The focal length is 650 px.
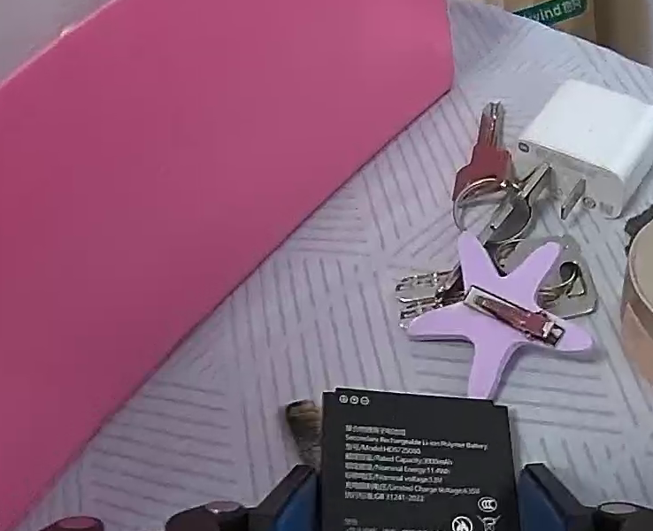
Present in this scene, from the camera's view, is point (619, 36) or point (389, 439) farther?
point (619, 36)

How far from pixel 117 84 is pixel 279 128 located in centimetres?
6.4

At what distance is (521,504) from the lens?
122 millimetres

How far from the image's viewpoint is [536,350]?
0.184m

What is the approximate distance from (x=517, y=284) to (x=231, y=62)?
0.355 feet

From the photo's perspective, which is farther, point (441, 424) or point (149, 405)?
point (149, 405)

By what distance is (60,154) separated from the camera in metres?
0.158

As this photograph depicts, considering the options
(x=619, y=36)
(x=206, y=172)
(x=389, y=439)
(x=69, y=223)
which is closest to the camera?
(x=389, y=439)

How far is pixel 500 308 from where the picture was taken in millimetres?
187

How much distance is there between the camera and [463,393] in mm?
181

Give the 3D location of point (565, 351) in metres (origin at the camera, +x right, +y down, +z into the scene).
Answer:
(0.069, 0.024, 0.181)

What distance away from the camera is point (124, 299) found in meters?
0.193

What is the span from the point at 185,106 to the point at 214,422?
9.4 cm

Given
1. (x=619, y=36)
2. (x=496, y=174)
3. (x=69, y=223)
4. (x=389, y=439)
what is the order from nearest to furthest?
(x=389, y=439) < (x=69, y=223) < (x=496, y=174) < (x=619, y=36)

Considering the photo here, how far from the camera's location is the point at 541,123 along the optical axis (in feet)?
0.709

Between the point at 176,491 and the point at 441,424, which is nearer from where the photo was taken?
the point at 441,424

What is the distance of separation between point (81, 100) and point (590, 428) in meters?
0.159

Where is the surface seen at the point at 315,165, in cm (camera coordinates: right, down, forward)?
(-0.4, -3.5, 23.3)

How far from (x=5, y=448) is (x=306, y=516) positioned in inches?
4.37

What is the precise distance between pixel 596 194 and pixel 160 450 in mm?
164

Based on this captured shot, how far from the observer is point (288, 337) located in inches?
8.28

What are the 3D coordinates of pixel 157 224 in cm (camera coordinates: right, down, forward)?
(-5.0, -1.3, 19.1)

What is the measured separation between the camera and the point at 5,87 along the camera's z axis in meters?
0.139
